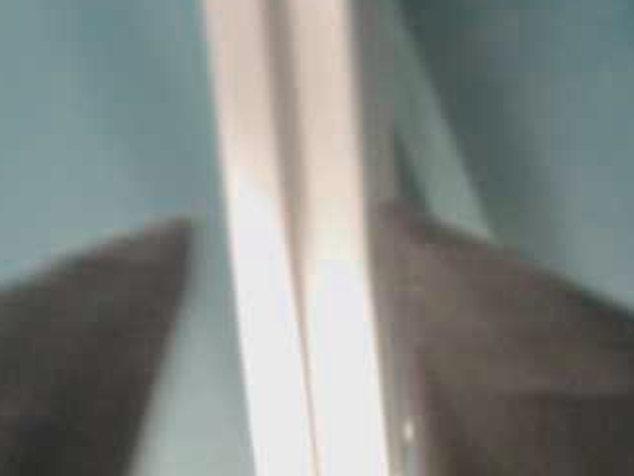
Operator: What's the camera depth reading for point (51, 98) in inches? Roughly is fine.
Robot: approx. 13 inches
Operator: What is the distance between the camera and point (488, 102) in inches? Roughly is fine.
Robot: approx. 13 inches
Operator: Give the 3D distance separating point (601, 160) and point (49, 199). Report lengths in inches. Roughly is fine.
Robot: approx. 6 inches
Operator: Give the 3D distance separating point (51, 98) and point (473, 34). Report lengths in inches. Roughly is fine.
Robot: approx. 4 inches
